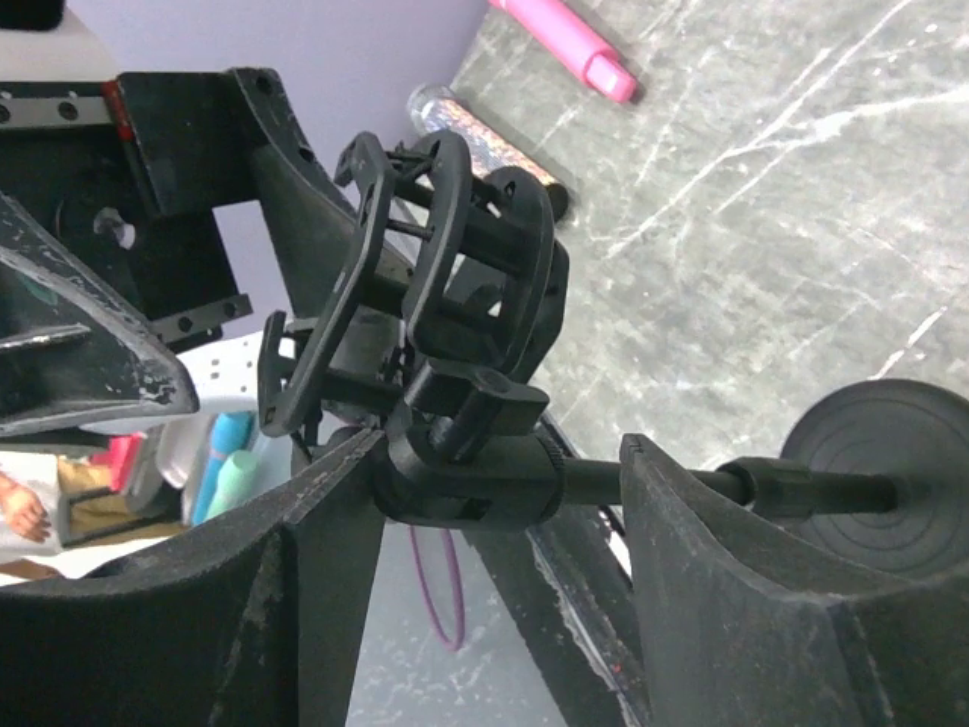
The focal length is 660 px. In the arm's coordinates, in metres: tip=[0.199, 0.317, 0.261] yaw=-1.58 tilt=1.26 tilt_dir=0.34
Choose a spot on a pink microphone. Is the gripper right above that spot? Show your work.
Pink microphone: at (591, 59)
Spot straight below the gripper: (504, 442)
Gap right in the picture ≈ -0.155 m (measured in the arm's xy plane; from this camera angle, the point appears right of the landing spot)
Gap up in the picture ≈ 0.303 m
Picture right, in the arm's axes = (cos(yaw), sin(yaw)) = (cos(-1.58), sin(-1.58)) = (-0.009, -1.000)
Picture up, in the arm's axes = (-sin(yaw), cos(yaw)) = (1.000, -0.009)
Move = gap right · picture right + gap up · picture up = -0.155 · (-0.009, -1.000) + 0.303 · (1.000, -0.009) = (0.304, 0.152) m
New position = tip + move = (0.199, 0.317) + (0.304, 0.152) = (0.503, 0.469) m
Length of the move = √(0.304² + 0.152²) = 0.340 m
Lined up (within 0.02 m)? 0.340 ≥ 0.02, so no
